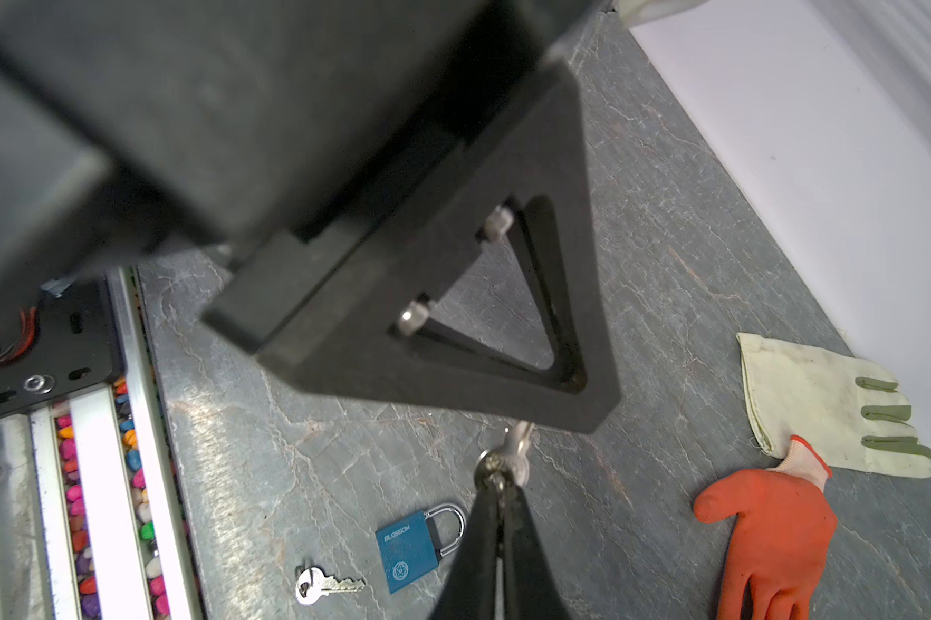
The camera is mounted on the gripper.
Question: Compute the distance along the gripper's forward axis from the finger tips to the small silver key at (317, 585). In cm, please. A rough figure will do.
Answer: around 7cm

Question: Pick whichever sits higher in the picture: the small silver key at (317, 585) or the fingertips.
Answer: the fingertips

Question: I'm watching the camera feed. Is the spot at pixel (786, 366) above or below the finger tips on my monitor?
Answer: above

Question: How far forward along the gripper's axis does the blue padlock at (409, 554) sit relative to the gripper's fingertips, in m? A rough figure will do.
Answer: around 0.09m

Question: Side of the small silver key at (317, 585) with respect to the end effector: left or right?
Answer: left

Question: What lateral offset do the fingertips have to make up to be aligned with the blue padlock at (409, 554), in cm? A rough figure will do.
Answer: left by 6cm

